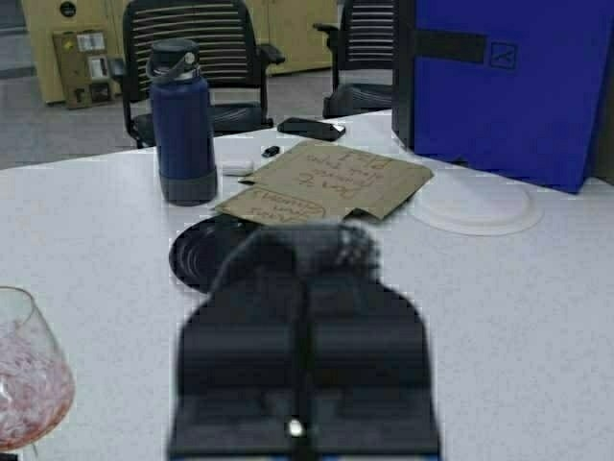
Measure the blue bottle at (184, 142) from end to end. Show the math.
Real size ≈ 24.2 cm
Edge pixels: (173, 39), (191, 205)
Size in the image = √((191 - 173)² + (205 - 39)²) = 167 px
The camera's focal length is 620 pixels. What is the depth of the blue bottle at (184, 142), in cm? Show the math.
Depth = focal length × real size / size in the image = 620 × 24.2 / 167 = 89.8 cm
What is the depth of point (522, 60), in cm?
90.8
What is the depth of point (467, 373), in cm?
62.5
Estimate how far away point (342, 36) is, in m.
2.153
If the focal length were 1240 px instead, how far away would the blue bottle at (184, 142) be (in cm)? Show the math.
Depth = focal length × real size / size in the image = 1240 × 24.2 / 167 = 179.7 cm
